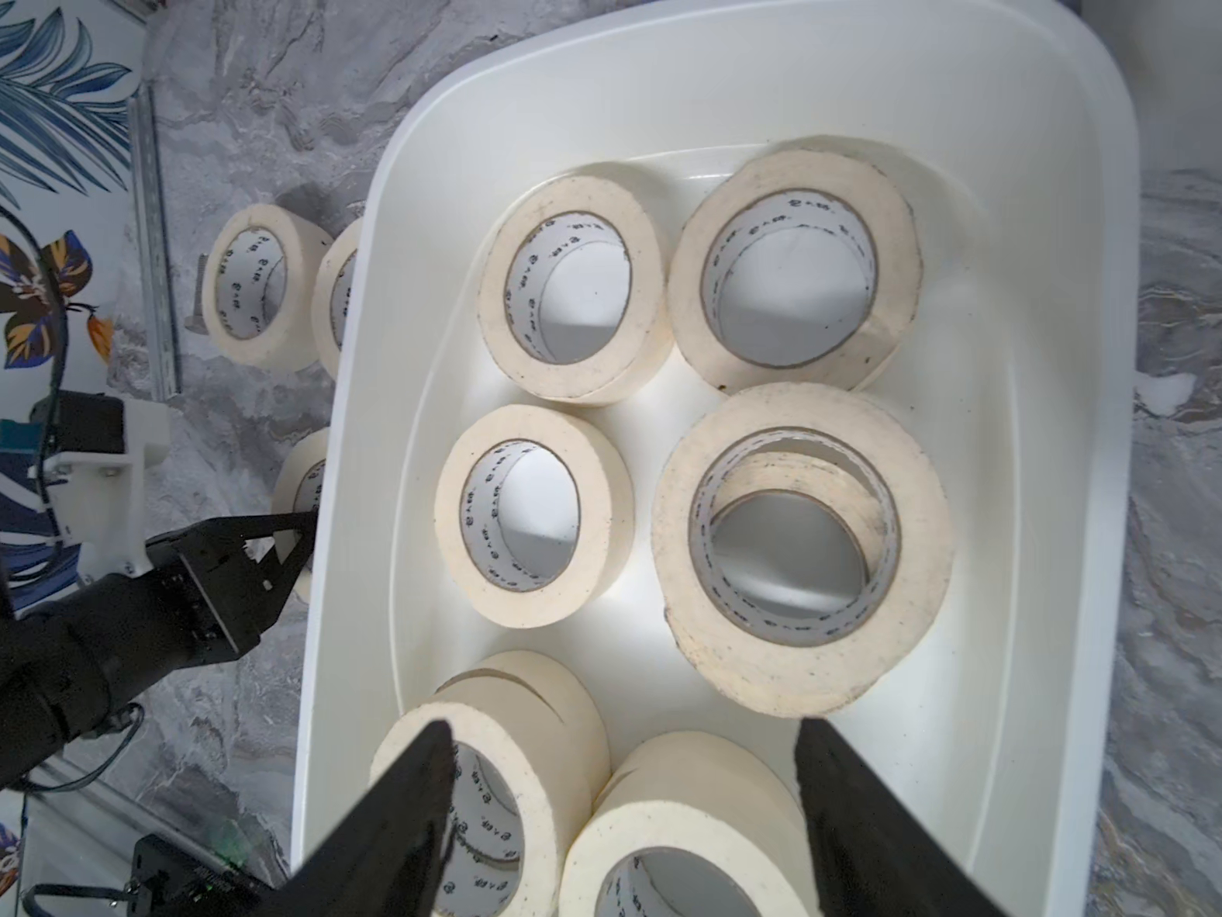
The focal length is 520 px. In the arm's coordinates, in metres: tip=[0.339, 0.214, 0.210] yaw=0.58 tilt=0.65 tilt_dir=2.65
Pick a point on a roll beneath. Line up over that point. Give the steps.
Roll beneath: at (692, 845)
Spot straight below the gripper: (741, 618)
Offset right in the image ≈ -0.021 m
Offset up in the image ≈ -0.088 m
Image right, in the arm's axes = (cos(yaw), sin(yaw)) = (cos(0.58), sin(0.58)) = (0.836, 0.548)
Image up, in the arm's axes = (-sin(yaw), cos(yaw)) = (-0.548, 0.836)
Move = offset right × image right + offset up × image up = -0.021 × (0.836, 0.548) + (-0.088) × (-0.548, 0.836) = (0.031, -0.085) m
Target = tip + move = (0.339, 0.214) + (0.031, -0.085) = (0.370, 0.129) m
Distance to move = √(0.031² + (-0.085)²) = 0.090 m
Already lined up (within 0.02 m)? 0.090 ≥ 0.02, so no
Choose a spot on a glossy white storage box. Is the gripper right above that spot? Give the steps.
Glossy white storage box: at (972, 95)
Spot straight below the gripper: (741, 618)
Offset right in the image ≈ 0.095 m
Offset up in the image ≈ 0.196 m
Image right, in the arm's axes = (cos(yaw), sin(yaw)) = (cos(0.58), sin(0.58)) = (0.836, 0.548)
Image up, in the arm's axes = (-sin(yaw), cos(yaw)) = (-0.548, 0.836)
Move = offset right × image right + offset up × image up = 0.095 × (0.836, 0.548) + 0.196 × (-0.548, 0.836) = (-0.028, 0.216) m
Target = tip + move = (0.339, 0.214) + (-0.028, 0.216) = (0.311, 0.430) m
Distance to move = √((-0.028)² + 0.216²) = 0.218 m
Lined up (within 0.02 m)? 0.218 ≥ 0.02, so no
